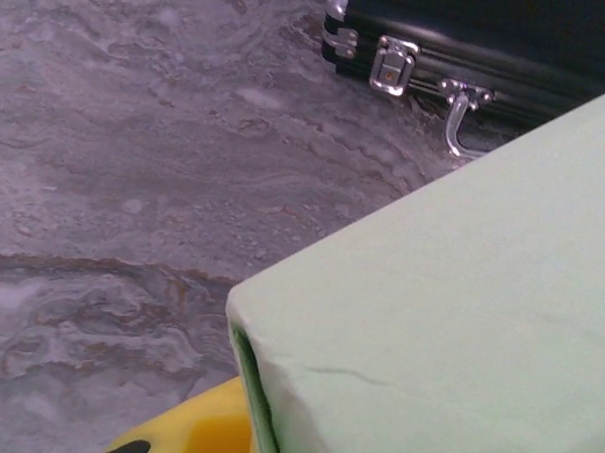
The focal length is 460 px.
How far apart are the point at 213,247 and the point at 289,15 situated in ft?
0.69

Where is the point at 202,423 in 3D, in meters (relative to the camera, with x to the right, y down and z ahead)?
(-0.015, 0.030, 0.069)

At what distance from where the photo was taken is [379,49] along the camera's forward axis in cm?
28.7

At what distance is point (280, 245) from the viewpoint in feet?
0.87

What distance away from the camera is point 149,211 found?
0.891ft

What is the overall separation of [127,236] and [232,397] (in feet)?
0.69

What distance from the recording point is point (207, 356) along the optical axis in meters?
0.23

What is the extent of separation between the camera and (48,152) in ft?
0.94

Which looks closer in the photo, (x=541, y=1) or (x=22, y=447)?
(x=22, y=447)

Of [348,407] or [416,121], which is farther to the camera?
[416,121]

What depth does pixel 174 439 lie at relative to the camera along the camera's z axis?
0.06 m

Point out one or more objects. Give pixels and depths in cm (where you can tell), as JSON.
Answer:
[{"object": "paper box", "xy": [482, 329]}, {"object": "black hard case", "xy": [505, 14], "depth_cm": 27.8}]

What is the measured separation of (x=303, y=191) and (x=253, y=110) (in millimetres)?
73

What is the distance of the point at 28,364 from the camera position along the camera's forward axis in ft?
0.74

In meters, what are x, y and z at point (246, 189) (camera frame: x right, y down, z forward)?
(-0.035, -0.023, 0.283)

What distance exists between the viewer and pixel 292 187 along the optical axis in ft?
0.94

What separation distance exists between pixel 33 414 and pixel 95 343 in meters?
0.04

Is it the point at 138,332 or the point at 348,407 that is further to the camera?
the point at 138,332
